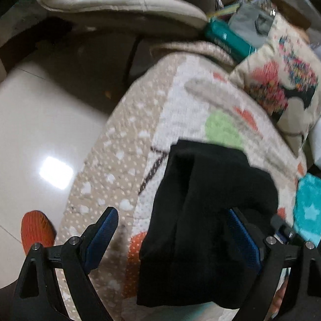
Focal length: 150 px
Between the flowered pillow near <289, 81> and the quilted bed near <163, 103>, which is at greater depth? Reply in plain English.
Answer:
The flowered pillow lies farther out.
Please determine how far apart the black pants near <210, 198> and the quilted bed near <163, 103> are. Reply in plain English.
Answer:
Around 15.8 cm.
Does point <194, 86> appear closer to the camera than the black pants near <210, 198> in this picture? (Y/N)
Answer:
N
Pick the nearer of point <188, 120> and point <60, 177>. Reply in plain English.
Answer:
Pretty sure it's point <188, 120>.
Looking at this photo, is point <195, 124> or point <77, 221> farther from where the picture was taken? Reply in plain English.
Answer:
The farther one is point <195, 124>.
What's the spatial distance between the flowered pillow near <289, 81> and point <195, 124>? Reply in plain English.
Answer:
Roughly 34.7 cm.
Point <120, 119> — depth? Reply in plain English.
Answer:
22.4 cm.
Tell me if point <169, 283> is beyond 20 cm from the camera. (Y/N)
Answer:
N
